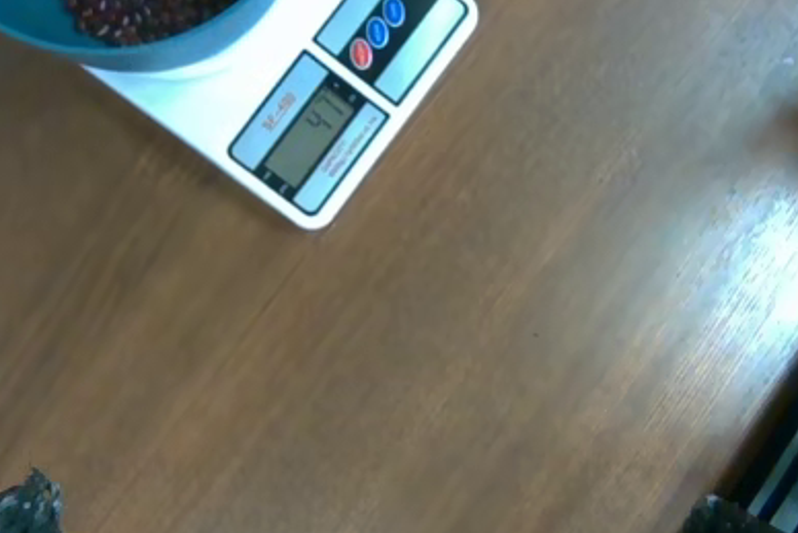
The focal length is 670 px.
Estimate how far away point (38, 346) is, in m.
0.35
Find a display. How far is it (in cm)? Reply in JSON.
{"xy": [328, 114], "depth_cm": 34.4}
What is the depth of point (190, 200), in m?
0.36
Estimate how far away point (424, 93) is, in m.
0.35
